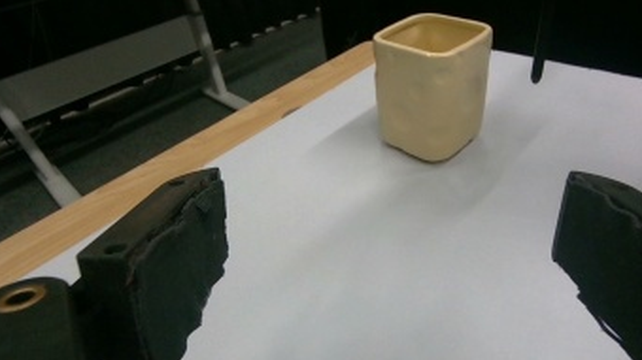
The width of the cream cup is 10.0 centimetres.
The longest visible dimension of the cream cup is 14.2 centimetres.
